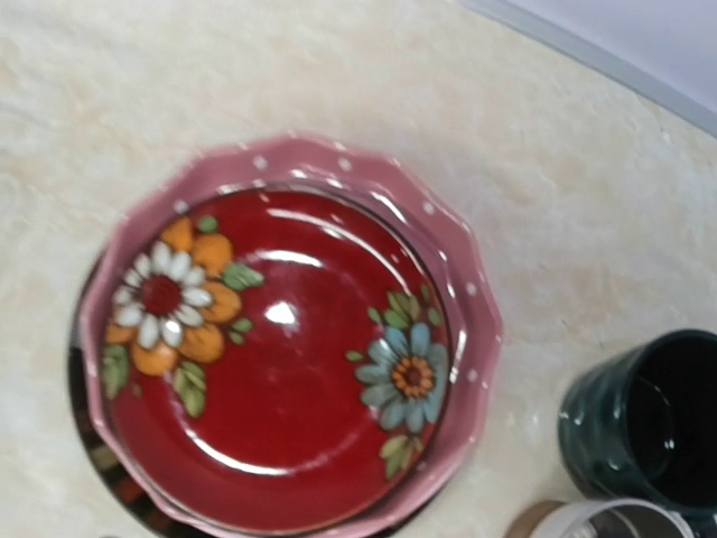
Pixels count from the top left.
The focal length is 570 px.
[INFO] distance from camera to pixel [438, 249]: 27.2 cm
[INFO] greater camera distance (pixel [359, 382], pixel [559, 260]): pixel [559, 260]
[INFO] Euclidean distance pixel [359, 382] to pixel [364, 365]: 0.8 cm
[INFO] pixel [167, 410] z distance from camera: 25.0 cm
[INFO] sensor-to-pixel [420, 339] distance: 25.7 cm
[INFO] pixel [364, 365] observed depth: 25.8 cm
